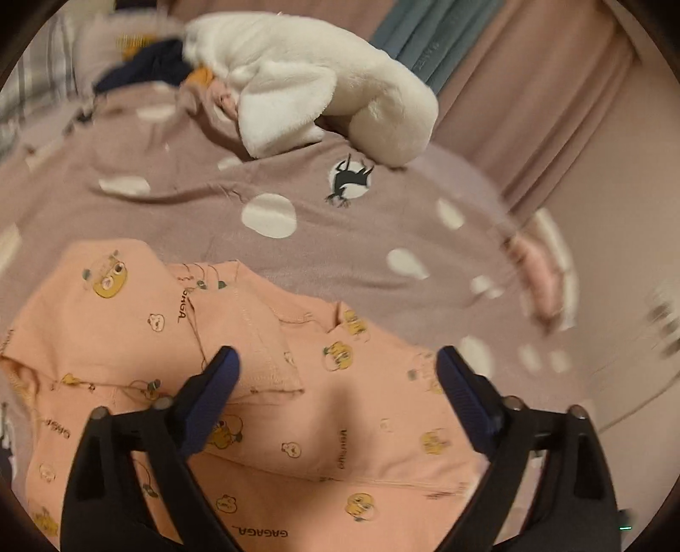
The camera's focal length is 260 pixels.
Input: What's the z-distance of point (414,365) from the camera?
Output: 245 millimeters, roughly.
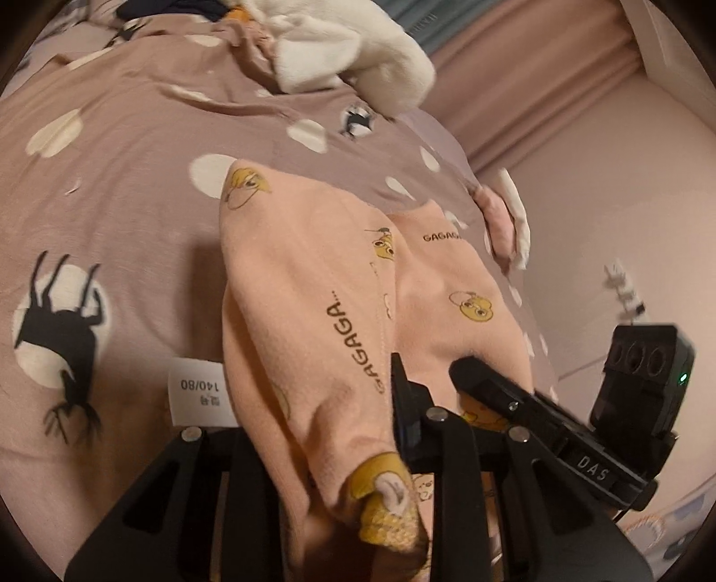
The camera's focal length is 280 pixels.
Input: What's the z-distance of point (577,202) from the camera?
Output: 1060 millimeters, roughly.
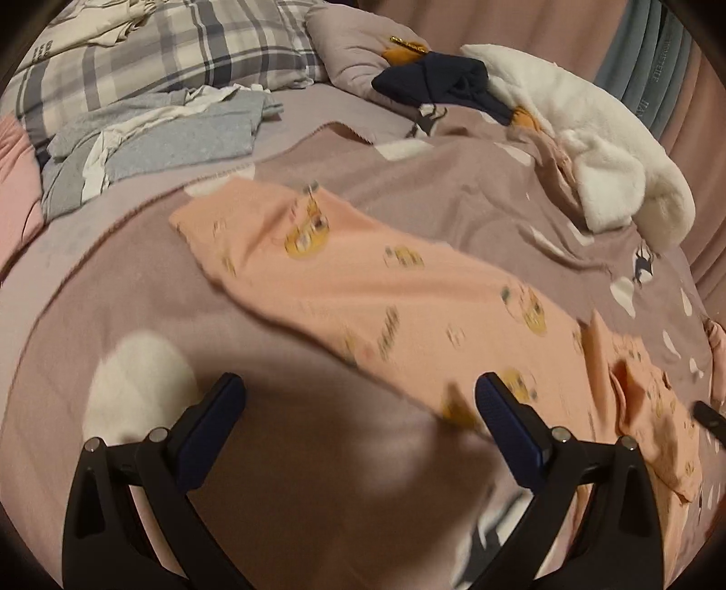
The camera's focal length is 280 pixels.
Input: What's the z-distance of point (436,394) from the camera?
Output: 126 millimeters, roughly.
